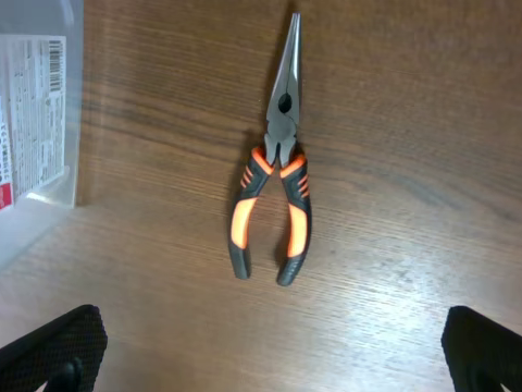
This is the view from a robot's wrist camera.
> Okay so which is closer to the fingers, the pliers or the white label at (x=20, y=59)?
the pliers
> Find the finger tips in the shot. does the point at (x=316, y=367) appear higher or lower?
lower
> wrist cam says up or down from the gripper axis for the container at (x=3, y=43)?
up
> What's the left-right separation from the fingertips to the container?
115 millimeters to the left
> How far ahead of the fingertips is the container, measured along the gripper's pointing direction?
about 90 millimeters
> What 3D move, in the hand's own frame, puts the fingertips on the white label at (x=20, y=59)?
117 millimeters to the left, 61 millimeters up, 100 millimeters forward
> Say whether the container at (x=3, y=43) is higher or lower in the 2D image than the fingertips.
higher
